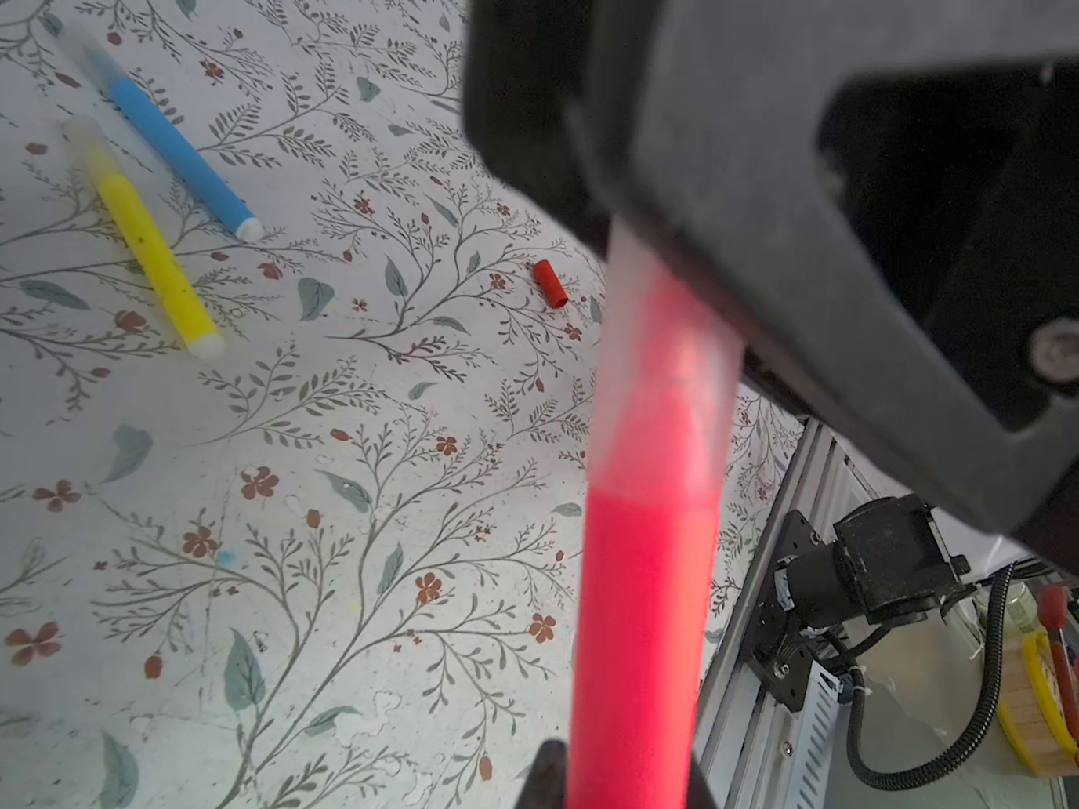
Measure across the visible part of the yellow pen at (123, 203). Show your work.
True size ~ 14.7 cm
Opposite edges: (73, 117), (213, 358)
Size in pixels = sqrt((213 - 73)**2 + (358 - 117)**2) = 279 px
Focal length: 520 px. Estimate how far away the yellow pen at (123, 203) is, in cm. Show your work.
Distance from the camera = focal length * true size / size in pixels = 520 * 14.7 / 279 = 27.4 cm
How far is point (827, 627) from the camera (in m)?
0.475
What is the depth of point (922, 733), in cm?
55.3
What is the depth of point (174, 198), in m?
0.295
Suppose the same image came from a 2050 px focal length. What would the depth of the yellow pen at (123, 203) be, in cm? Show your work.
Distance from the camera = focal length * true size / size in pixels = 2050 * 14.7 / 279 = 108.0 cm
